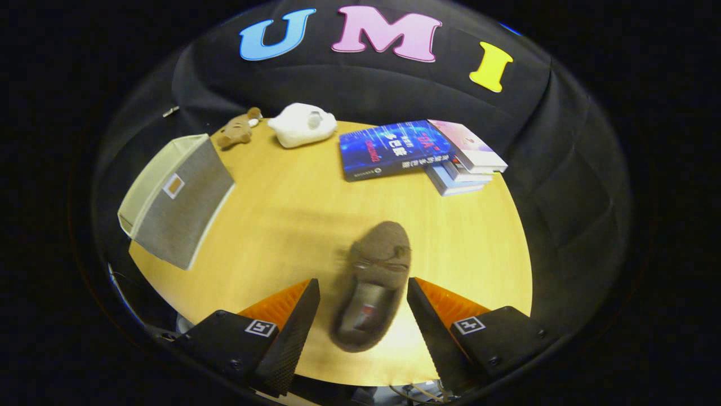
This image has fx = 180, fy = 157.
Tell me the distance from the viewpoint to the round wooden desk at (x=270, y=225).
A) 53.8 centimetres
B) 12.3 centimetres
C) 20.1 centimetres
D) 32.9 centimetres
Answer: D
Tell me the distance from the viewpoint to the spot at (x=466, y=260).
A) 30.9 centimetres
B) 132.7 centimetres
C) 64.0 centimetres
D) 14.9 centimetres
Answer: A
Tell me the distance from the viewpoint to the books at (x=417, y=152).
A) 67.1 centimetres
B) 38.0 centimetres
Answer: B
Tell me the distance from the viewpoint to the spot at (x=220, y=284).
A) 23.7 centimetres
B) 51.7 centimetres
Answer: A
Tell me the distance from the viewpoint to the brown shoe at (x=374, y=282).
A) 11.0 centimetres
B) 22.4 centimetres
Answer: B
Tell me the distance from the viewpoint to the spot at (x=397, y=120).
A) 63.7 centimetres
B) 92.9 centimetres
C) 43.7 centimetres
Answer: A
